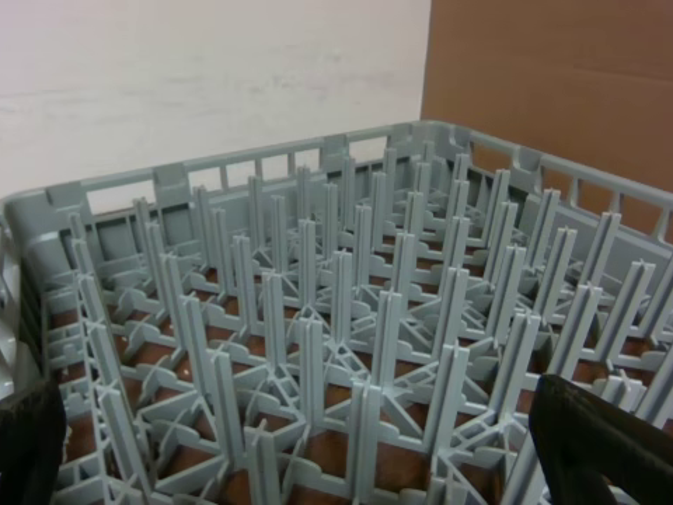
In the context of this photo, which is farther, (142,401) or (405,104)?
(405,104)

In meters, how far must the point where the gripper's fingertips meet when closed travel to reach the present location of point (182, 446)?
0.20

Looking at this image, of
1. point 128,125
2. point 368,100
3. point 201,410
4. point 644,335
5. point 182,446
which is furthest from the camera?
point 368,100

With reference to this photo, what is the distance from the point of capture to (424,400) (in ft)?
0.98

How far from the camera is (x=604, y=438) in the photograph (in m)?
0.07

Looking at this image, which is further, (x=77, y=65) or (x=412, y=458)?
(x=77, y=65)

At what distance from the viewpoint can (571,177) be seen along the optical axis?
1.469ft

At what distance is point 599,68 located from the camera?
46.1cm

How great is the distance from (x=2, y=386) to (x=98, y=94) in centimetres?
38.5

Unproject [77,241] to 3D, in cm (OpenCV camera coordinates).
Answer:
(-21.9, -0.9, 36.6)

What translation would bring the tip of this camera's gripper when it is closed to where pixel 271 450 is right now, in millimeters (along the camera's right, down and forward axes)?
(-24, 61, 122)

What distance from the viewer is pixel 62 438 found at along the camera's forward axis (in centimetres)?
8.3

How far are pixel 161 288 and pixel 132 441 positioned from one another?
171 mm

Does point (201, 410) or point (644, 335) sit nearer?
point (201, 410)

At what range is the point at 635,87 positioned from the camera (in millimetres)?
434

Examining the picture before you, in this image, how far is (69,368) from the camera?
0.32m

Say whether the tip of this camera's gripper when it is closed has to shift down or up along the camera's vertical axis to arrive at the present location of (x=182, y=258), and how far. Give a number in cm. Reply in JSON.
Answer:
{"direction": "up", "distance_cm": 2.8}

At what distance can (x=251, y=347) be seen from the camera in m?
0.35

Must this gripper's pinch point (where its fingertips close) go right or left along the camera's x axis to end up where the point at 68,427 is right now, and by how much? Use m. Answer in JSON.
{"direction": "left", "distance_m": 0.044}

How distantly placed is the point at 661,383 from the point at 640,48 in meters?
0.32

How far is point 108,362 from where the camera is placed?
24.7 cm

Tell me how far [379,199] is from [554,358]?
21.4 centimetres

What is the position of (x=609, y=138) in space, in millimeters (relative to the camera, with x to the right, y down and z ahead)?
(266, -112, 464)

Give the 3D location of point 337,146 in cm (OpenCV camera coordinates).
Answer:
(0.0, -11.6, 50.1)

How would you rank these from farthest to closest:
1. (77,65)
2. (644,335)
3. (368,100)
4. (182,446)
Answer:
(368,100) > (77,65) > (644,335) > (182,446)

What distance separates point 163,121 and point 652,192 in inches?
19.95

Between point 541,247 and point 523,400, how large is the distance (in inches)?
6.92
